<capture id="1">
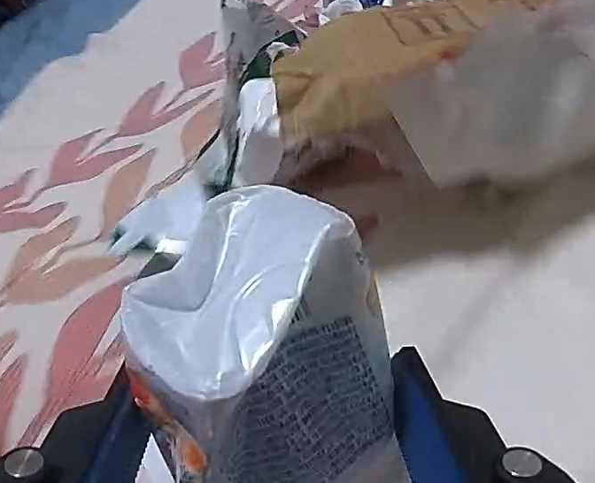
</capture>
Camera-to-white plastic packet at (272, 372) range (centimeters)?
About 8.2 cm
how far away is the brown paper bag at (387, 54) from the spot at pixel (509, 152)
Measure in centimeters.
About 4.7 cm
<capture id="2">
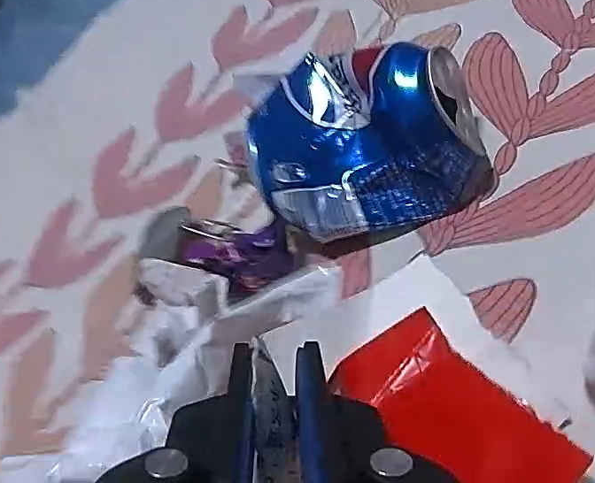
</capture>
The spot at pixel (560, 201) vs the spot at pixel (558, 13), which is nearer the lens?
The spot at pixel (560, 201)
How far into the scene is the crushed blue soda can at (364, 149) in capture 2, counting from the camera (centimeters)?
About 19.9 cm
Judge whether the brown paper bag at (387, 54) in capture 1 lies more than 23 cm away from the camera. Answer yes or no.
No
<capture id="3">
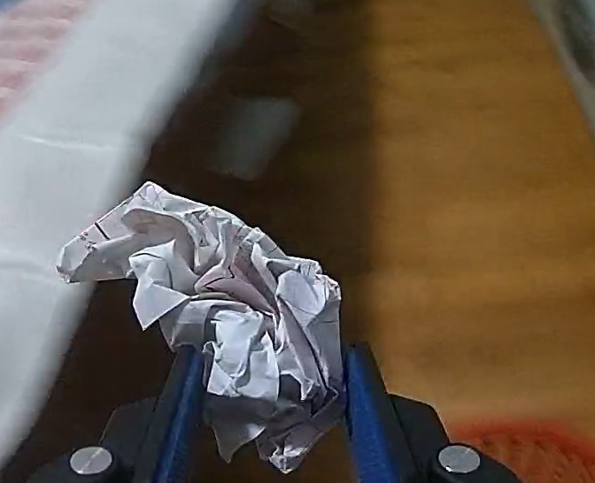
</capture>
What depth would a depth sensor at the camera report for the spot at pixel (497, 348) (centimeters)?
About 73.2 cm
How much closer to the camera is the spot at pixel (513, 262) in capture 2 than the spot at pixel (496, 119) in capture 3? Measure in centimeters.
85.8 cm
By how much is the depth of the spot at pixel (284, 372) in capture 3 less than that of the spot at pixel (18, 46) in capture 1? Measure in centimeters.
88.9 cm
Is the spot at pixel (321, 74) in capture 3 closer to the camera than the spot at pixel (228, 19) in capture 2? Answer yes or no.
No
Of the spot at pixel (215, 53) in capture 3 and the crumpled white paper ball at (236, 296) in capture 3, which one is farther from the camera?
The spot at pixel (215, 53) in capture 3
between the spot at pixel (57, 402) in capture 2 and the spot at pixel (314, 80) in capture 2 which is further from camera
The spot at pixel (57, 402) in capture 2
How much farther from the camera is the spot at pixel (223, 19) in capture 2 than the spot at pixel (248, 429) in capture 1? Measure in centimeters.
33.5 cm
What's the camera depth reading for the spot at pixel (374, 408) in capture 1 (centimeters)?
About 10.5 cm
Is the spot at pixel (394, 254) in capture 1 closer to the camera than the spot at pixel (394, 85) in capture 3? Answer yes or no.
Yes
